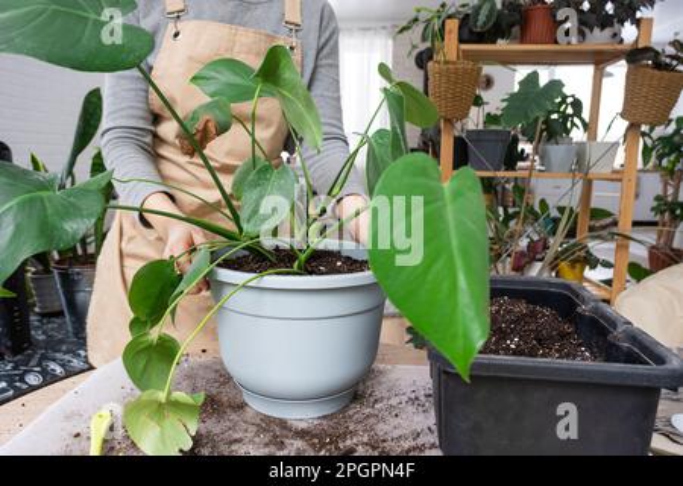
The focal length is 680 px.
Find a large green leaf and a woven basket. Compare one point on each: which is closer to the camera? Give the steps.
Large green leaf: at (440, 258), depth: about 72.4 cm
Woven basket: at (454, 87), depth: about 216.9 cm
Compare the depths: 72.4 < 216.9
Answer: large green leaf
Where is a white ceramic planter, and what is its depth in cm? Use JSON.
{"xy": [299, 337], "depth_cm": 91.7}
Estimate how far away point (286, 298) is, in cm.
90.8
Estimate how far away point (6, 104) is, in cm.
284.4
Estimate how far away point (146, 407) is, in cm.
87.9
